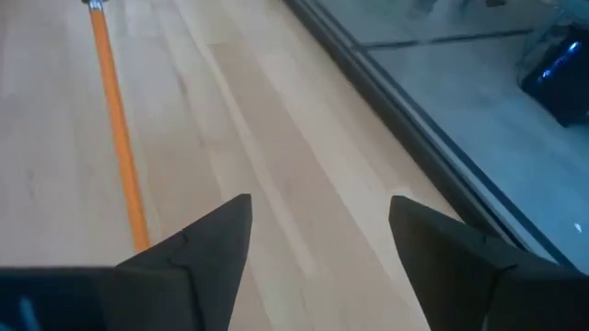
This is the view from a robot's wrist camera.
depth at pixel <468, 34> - 100 in.
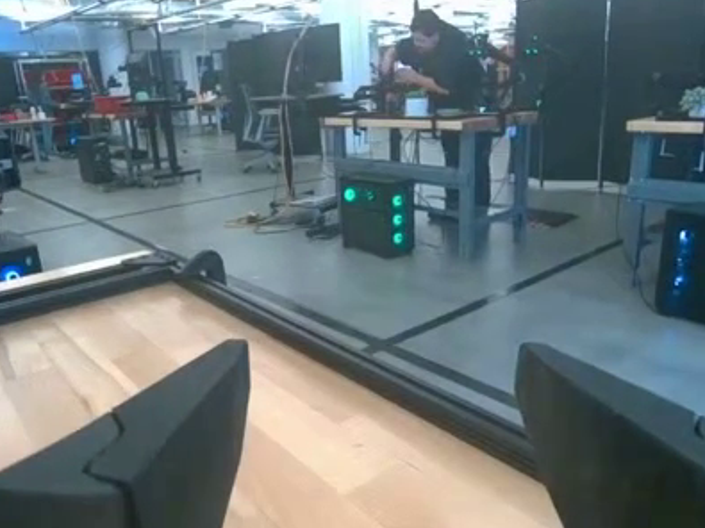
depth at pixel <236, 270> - 132 in.
